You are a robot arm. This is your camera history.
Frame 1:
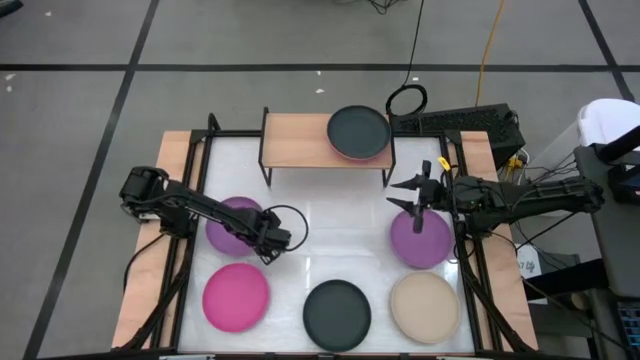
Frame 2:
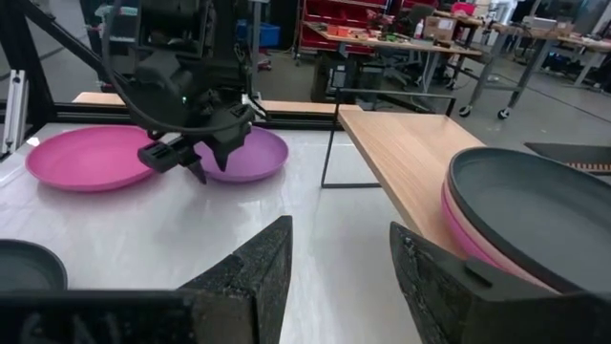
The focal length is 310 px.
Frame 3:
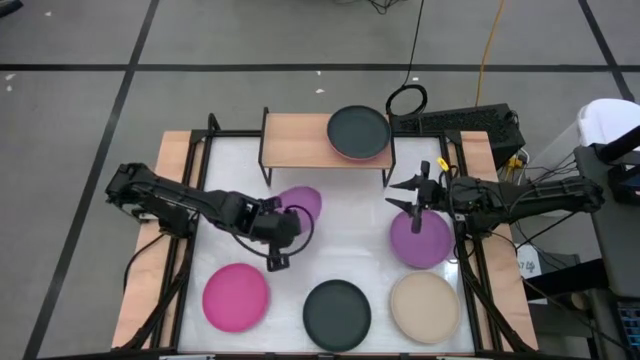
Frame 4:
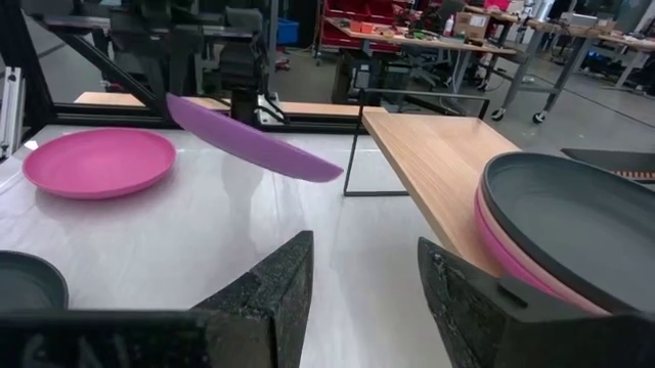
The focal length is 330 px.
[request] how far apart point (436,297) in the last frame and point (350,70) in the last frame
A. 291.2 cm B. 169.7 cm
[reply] A
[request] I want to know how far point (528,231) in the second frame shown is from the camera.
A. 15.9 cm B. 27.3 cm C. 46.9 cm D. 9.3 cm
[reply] B
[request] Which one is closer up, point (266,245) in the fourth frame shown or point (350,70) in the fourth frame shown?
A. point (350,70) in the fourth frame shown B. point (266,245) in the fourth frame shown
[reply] B
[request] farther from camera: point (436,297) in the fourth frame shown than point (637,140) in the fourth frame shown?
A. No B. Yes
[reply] A
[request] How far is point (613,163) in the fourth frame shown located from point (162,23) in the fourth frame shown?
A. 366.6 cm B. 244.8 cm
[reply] A
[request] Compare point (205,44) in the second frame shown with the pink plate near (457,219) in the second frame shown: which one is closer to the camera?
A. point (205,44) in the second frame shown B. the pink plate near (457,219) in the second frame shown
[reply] B
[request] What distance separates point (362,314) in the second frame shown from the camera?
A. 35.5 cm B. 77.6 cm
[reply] A
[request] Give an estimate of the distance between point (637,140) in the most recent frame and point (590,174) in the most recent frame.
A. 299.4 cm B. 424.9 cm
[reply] B
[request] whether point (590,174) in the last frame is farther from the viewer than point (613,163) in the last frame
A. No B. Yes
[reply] A
